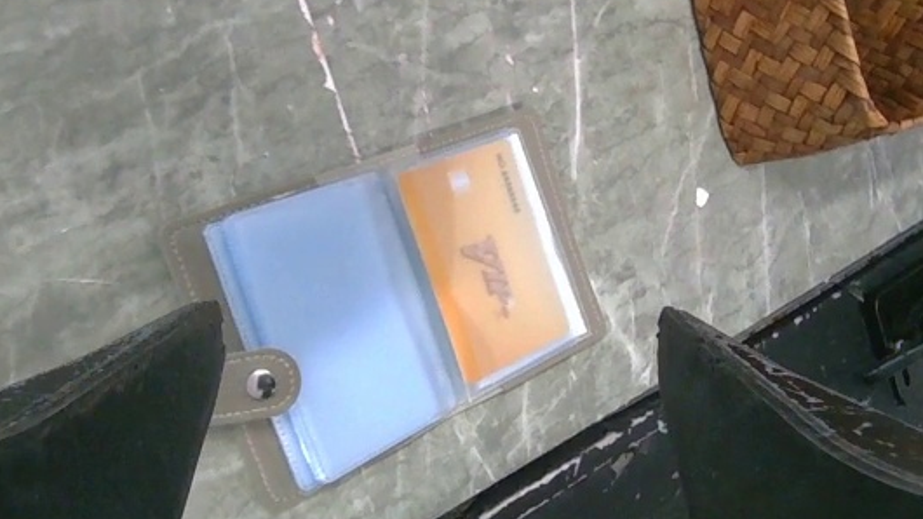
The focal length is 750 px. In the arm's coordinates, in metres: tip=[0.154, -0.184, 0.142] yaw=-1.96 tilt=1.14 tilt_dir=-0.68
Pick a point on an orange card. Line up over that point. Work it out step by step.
Orange card: at (472, 211)
Going straight down, the gripper lands at: (265, 335)
Gap right in the picture ≈ 0.080 m
Gap up in the picture ≈ 0.050 m
Picture right, in the arm's axes = (cos(yaw), sin(yaw)) = (cos(-1.96), sin(-1.96)) = (-0.379, -0.925)
Picture up, in the arm's axes = (-sin(yaw), cos(yaw)) = (0.925, -0.379)
Move = gap right × picture right + gap up × picture up = 0.080 × (-0.379, -0.925) + 0.050 × (0.925, -0.379) = (0.016, -0.093) m
New position = tip + move = (0.154, -0.184) + (0.016, -0.093) = (0.170, -0.277) m
Distance to move = √(0.016² + (-0.093)²) = 0.094 m
Lined up before moving (within 0.02 m)? 0.094 ≥ 0.02, so no
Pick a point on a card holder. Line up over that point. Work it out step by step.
Card holder: at (390, 272)
Going straight down, the gripper lands at: (265, 335)
Gap right in the picture ≈ 0.046 m
Gap up in the picture ≈ 0.024 m
Picture right, in the arm's axes = (cos(yaw), sin(yaw)) = (cos(-1.96), sin(-1.96)) = (-0.379, -0.925)
Picture up, in the arm's axes = (-sin(yaw), cos(yaw)) = (0.925, -0.379)
Move = gap right × picture right + gap up × picture up = 0.046 × (-0.379, -0.925) + 0.024 × (0.925, -0.379) = (0.005, -0.052) m
New position = tip + move = (0.154, -0.184) + (0.005, -0.052) = (0.159, -0.236) m
Distance to move = √(0.005² + (-0.052)²) = 0.052 m
Lined up before moving (within 0.02 m)? 0.052 ≥ 0.02, so no
